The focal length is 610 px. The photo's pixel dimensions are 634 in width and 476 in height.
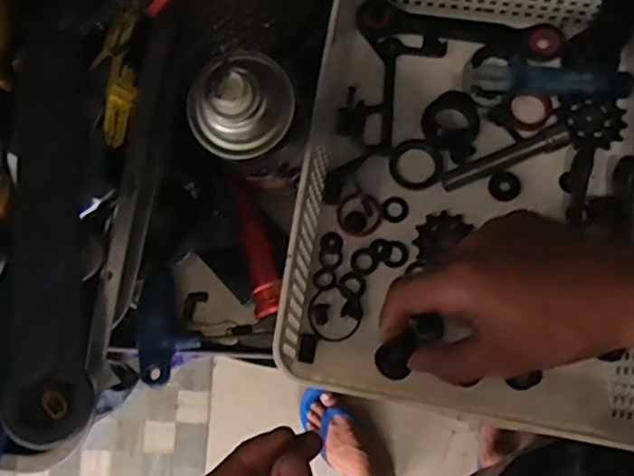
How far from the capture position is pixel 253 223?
466 mm

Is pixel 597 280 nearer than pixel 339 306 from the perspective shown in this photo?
Yes

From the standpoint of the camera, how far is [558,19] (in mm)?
487

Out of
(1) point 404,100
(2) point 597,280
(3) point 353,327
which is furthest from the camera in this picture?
(1) point 404,100

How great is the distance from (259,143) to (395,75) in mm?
197

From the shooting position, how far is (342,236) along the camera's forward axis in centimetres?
47.1

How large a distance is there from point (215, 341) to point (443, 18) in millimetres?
322

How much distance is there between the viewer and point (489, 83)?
18.10 inches

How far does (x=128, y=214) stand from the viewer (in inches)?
16.38

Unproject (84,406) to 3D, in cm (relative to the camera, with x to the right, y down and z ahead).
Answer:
(-13.3, 9.6, 34.8)

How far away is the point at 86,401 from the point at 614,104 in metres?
0.44

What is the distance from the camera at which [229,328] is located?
0.49 metres

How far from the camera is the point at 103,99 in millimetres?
444

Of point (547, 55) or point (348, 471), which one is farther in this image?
point (348, 471)

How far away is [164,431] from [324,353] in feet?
3.19

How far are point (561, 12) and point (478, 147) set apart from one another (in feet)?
0.41

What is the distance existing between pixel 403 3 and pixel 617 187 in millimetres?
222

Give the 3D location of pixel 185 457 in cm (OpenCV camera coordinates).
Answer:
(-27.4, 45.8, 127.5)

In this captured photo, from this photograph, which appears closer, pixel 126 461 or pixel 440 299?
pixel 440 299

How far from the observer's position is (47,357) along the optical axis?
0.35 m

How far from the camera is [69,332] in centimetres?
36.2

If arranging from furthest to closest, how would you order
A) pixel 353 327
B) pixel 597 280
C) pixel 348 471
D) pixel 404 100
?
pixel 348 471
pixel 404 100
pixel 353 327
pixel 597 280

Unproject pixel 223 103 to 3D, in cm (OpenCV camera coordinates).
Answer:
(-4.9, -7.1, 32.3)
